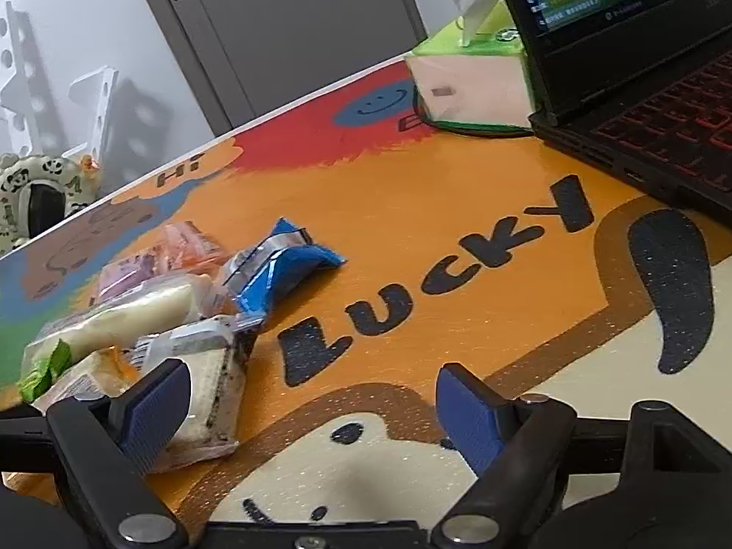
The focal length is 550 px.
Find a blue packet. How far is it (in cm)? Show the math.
Pixel: (259, 275)
Opposite edges: (236, 300), (313, 240)
Size in pixels = sqrt((313 - 236)^2 + (300 - 240)^2) = 98 px
Real size ≈ 5.3 cm
Depth = focal length * real size / size in pixels = 550 * 5.3 / 98 = 29.7 cm
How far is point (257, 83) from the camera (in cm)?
193.4
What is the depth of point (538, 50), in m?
0.268
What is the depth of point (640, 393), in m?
0.156
